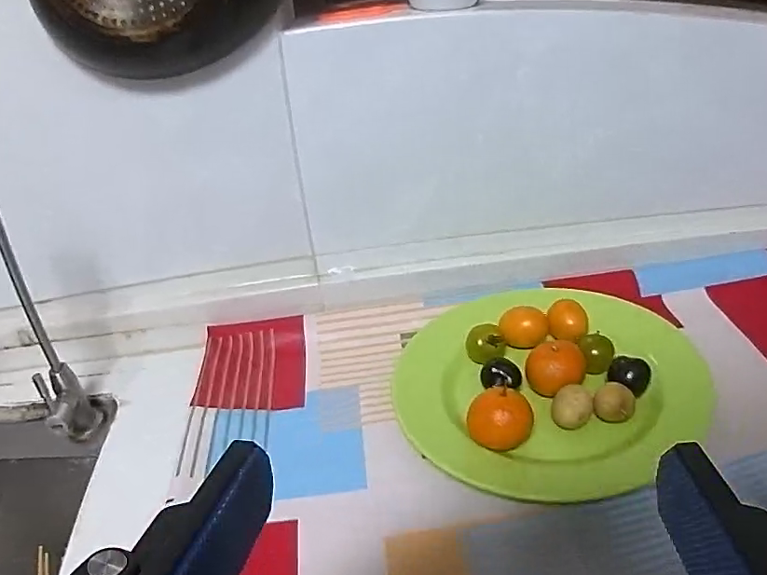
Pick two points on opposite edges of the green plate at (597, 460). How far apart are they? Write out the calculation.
Physical size ≈ 21.6 cm
Edge pixels: (392, 396), (714, 396)
Apparent size = 714 − 392 = 322 px
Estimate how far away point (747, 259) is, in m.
0.514
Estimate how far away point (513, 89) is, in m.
0.425
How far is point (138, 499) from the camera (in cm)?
31.8
